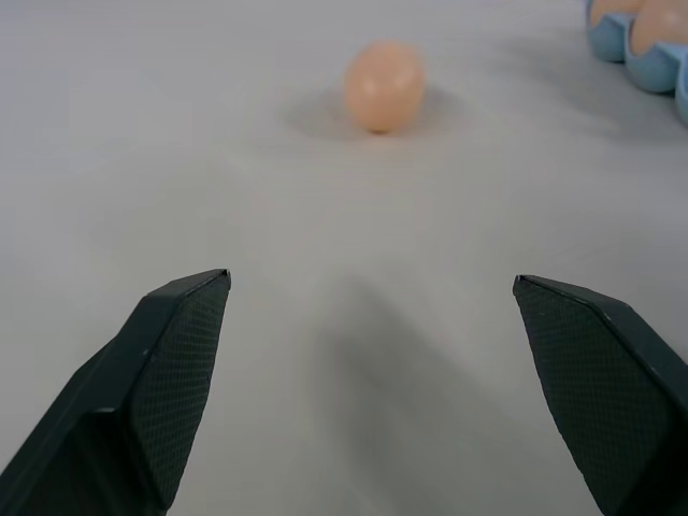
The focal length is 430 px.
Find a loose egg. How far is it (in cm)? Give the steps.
Location: (384, 87)
Edges: (344, 87), (425, 87)
Apparent size = 425 - 344 = 81 px
Physical size ≈ 4.1 cm
Depth = focal length × physical size / apparent size = 430 × 4.1 / 81 = 21.8 cm
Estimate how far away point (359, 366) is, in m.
0.127
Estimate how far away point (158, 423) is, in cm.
6.4
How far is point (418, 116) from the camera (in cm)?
22.7
